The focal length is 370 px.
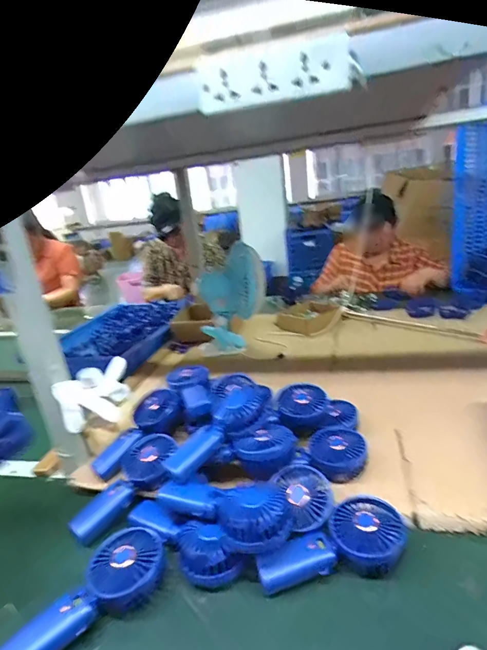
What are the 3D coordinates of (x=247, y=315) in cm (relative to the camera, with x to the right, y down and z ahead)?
(1.1, -2.7, 104.9)

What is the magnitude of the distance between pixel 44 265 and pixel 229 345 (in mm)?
1451

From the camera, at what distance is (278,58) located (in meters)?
0.40

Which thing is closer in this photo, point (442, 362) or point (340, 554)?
point (340, 554)

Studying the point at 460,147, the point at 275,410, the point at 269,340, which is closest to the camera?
the point at 275,410

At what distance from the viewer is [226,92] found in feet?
1.40

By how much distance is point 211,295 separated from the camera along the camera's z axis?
3.453 feet

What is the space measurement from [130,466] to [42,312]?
28.2 cm

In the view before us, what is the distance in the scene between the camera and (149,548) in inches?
18.11

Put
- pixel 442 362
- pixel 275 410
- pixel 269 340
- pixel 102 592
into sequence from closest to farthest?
pixel 102 592
pixel 275 410
pixel 442 362
pixel 269 340

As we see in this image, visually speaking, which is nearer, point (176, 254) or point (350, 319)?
point (350, 319)

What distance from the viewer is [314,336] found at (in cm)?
111.7

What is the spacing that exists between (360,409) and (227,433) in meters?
0.29

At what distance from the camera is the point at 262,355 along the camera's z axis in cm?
109.8

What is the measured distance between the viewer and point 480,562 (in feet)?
1.44

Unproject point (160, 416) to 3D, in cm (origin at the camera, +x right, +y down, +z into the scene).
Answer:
(-15.1, 16.6, 67.8)

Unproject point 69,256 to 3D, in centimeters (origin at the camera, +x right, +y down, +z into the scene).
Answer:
(-98.0, -38.4, 210.3)

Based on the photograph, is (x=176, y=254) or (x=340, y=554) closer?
(x=340, y=554)

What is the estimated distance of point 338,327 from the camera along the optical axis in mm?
1179

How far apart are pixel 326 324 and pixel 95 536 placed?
2.825ft

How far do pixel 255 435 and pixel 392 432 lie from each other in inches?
10.82

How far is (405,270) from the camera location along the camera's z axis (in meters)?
1.76

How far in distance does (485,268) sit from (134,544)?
147.8 cm
